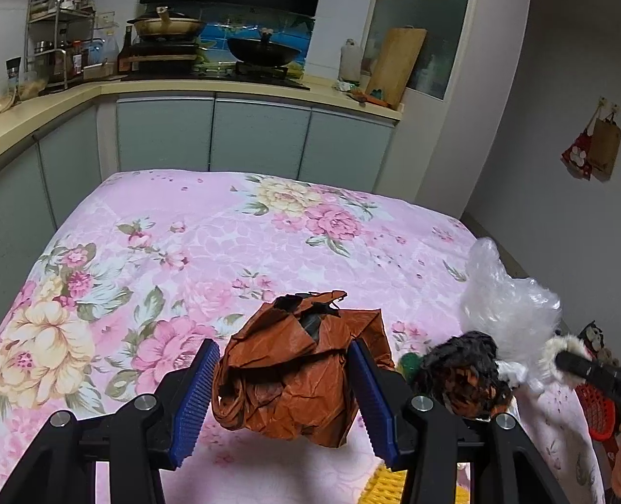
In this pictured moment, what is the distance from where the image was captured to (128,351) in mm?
188

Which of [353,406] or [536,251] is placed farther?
[536,251]

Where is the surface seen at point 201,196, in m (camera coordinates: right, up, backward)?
(-0.142, 0.075, -0.371)

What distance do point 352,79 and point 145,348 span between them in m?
1.611

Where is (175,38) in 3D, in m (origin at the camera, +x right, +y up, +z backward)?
(-0.502, 0.872, -0.878)

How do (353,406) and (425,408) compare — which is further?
(353,406)

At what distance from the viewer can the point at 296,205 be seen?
408 mm

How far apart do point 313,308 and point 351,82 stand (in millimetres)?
1619

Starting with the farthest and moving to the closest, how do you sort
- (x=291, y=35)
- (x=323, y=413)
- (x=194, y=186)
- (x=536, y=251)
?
(x=536, y=251) > (x=291, y=35) > (x=194, y=186) > (x=323, y=413)

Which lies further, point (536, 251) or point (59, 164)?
point (536, 251)

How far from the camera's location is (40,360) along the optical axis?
5.91 inches

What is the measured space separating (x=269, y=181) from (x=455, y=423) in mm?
427

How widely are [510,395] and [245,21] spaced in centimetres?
167.5

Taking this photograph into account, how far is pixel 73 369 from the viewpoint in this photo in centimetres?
15.9

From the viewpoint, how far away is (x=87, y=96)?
2.111 ft

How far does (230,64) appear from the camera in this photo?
1225 millimetres

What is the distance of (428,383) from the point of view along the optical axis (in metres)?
0.178

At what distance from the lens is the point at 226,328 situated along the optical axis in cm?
23.4

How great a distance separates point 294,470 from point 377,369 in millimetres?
124

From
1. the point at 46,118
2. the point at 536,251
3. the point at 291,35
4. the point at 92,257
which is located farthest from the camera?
the point at 536,251

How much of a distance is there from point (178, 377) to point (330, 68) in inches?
68.11

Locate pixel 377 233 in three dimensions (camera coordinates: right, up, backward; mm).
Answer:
(93, 26, -407)

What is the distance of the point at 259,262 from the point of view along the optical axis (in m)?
0.308
